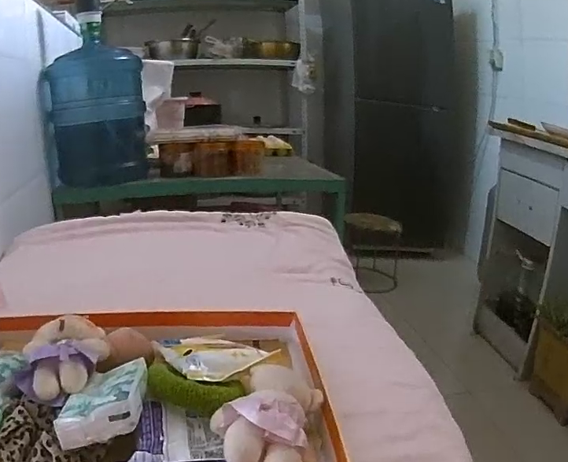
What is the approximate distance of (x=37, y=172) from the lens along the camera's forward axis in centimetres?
107.3

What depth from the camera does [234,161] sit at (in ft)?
4.471

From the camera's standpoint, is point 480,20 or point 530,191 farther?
point 480,20

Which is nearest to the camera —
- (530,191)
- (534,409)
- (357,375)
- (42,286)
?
(357,375)

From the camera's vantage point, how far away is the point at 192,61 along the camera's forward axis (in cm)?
228.3

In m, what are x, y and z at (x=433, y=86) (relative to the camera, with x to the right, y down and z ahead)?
(0.799, -0.772, 2.368)

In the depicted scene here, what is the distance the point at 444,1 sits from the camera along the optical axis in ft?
7.271

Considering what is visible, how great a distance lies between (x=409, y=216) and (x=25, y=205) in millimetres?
1976

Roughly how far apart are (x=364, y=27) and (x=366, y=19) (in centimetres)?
4.8

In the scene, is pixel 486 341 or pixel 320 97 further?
pixel 320 97

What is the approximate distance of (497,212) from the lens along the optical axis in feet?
5.330

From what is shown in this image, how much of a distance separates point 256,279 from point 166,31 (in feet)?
7.117

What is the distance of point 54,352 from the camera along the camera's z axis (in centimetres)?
30.6

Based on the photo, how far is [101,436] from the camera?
25.5 cm

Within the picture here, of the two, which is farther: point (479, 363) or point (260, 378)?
point (479, 363)

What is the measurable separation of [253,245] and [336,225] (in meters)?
0.762

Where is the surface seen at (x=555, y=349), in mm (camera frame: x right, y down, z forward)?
(840, 277, 1282)

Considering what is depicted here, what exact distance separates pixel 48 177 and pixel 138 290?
2.561 ft

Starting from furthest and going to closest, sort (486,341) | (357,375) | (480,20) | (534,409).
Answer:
(480,20) → (486,341) → (534,409) → (357,375)

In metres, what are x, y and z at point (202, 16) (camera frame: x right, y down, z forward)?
(-0.347, -1.178, 2.434)

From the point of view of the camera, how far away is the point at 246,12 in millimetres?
2502

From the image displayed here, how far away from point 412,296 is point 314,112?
1.089 m

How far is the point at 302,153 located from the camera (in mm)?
2450
